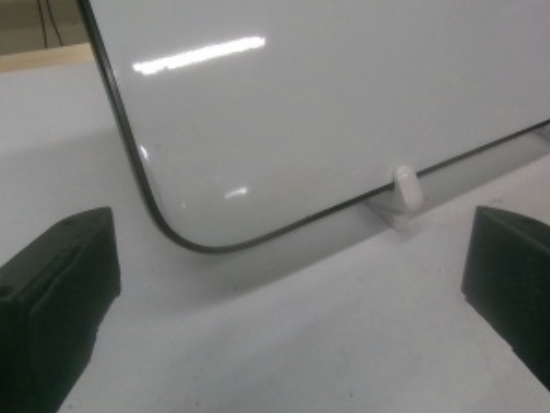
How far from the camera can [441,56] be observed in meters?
0.222

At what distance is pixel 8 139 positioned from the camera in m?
0.251

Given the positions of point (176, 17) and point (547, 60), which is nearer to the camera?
point (176, 17)

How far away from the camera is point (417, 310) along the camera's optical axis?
0.186 meters

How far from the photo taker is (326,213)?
0.190m

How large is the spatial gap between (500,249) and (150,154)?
120 millimetres

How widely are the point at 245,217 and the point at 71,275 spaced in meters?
0.104

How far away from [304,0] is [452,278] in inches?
5.88

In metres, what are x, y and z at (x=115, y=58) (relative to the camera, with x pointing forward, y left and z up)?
(0.148, 0.060, 0.056)

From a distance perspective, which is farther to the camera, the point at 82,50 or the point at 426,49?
the point at 82,50

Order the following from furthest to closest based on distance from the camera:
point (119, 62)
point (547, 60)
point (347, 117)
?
point (547, 60) → point (347, 117) → point (119, 62)

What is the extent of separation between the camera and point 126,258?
19.2 cm

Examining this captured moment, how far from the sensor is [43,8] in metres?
1.234

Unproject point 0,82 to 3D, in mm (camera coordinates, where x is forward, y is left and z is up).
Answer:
(300, 216, 98)

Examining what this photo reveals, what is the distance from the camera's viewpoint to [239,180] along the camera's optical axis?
17.0 cm

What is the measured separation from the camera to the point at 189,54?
16.0 centimetres

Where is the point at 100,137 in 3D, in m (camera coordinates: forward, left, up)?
(0.260, 0.116, 0.046)

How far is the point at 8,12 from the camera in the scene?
118.9 centimetres

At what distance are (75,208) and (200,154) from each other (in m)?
0.097

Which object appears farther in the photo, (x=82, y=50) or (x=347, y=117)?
(x=82, y=50)

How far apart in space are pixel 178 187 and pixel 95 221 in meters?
0.076

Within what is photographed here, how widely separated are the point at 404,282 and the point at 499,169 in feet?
0.420

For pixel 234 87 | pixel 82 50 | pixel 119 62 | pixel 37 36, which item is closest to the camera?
pixel 119 62
